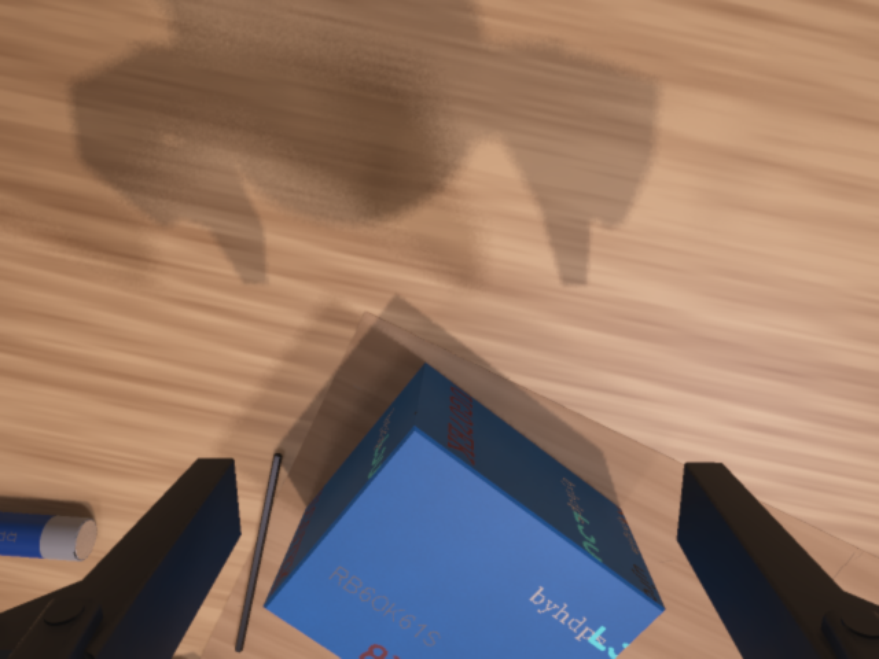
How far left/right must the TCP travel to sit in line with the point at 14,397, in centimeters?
14.9 cm to the left, approximately.
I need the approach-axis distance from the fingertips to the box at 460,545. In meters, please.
Roughly 0.031 m ahead of the tips.
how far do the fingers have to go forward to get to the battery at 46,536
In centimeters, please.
7.2 cm ahead.
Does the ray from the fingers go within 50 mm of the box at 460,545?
Yes.
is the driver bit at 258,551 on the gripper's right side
No.
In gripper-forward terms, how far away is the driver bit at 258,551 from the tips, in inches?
Looks like 3.2 in.
